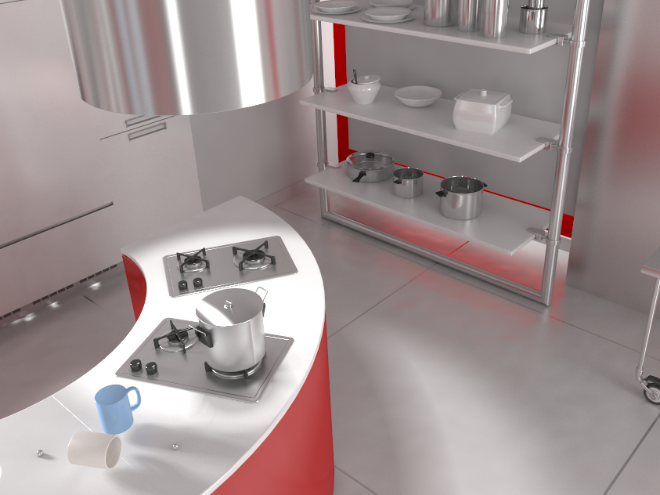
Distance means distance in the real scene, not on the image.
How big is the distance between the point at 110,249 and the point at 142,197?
1.17ft

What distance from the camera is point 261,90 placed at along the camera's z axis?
172 cm

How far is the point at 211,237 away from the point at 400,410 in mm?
1155

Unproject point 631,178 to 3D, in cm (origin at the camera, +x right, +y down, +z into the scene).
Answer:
(150, -34, 342)

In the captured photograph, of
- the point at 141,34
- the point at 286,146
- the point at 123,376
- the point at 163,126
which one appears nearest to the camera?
the point at 141,34

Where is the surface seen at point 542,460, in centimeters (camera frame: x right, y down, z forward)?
(87, 87, 283)

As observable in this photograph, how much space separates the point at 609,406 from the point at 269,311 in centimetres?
172

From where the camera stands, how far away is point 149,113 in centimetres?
168

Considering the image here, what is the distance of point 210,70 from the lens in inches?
64.5

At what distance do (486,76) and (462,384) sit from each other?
5.65ft

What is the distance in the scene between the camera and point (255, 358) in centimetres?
199

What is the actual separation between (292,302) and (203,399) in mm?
511

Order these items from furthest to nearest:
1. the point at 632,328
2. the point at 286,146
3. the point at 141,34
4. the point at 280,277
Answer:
the point at 286,146, the point at 632,328, the point at 280,277, the point at 141,34

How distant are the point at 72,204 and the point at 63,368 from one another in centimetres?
91

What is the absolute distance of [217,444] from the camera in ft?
5.88

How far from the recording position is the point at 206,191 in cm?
451

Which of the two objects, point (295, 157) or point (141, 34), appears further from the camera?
point (295, 157)

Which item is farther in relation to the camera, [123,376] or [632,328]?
[632,328]

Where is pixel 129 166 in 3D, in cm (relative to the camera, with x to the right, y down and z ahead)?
(-116, -47, 403)

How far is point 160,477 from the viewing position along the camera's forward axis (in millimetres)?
1707

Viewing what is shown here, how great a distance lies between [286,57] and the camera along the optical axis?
1.75 meters

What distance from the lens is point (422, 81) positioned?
4.16 m

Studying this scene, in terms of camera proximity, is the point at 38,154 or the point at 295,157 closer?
the point at 38,154
